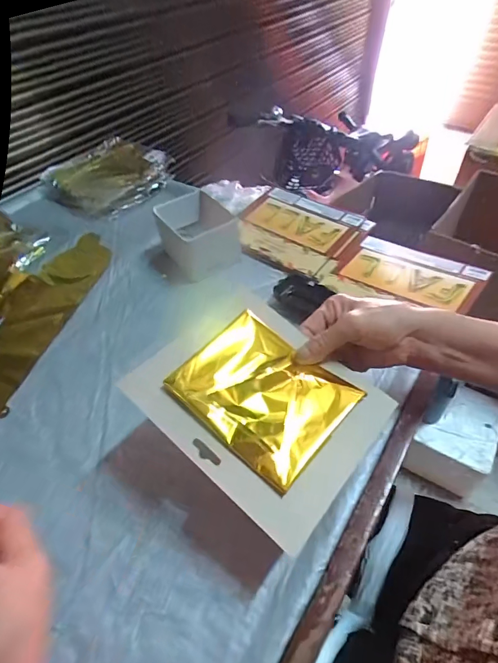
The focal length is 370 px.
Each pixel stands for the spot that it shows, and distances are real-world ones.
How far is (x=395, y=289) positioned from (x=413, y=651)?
0.393 metres

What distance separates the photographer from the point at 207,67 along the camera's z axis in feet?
3.596

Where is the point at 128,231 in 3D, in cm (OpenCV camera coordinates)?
(-22.4, -18.5, 69.3)

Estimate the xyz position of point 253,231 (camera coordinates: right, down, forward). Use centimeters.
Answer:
(0.7, -17.1, 63.7)

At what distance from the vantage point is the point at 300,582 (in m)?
0.314

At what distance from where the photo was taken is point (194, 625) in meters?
0.306

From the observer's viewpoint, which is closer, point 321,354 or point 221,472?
point 221,472

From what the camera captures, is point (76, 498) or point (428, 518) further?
point (428, 518)

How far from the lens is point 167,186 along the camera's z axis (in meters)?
0.777

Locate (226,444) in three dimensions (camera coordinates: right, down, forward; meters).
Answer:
(-0.018, 0.091, 0.303)

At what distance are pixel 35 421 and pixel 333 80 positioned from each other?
2.137 metres

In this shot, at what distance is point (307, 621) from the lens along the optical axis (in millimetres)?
293

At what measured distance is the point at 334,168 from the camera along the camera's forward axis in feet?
4.369

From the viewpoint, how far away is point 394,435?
37.7cm

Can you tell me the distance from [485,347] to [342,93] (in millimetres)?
2185

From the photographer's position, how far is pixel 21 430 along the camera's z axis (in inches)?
17.34

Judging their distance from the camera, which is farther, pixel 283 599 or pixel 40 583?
pixel 283 599

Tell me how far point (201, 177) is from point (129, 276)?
0.732 metres

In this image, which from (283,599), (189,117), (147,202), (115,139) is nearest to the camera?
(283,599)

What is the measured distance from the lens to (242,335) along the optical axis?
0.355 metres

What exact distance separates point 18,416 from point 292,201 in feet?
1.776

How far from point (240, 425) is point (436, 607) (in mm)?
218

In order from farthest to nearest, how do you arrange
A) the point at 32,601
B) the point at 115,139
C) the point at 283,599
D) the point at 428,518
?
the point at 115,139 → the point at 428,518 → the point at 283,599 → the point at 32,601
